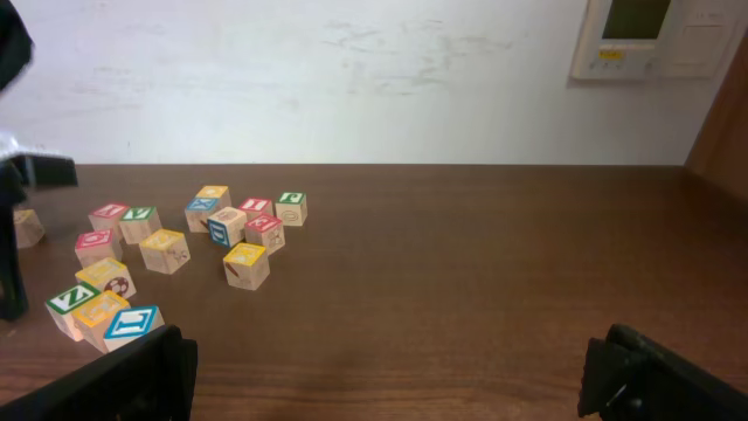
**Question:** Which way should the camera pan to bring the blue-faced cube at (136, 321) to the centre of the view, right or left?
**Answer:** left

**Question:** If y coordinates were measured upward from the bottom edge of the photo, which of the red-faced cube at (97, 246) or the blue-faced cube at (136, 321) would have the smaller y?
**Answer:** the blue-faced cube

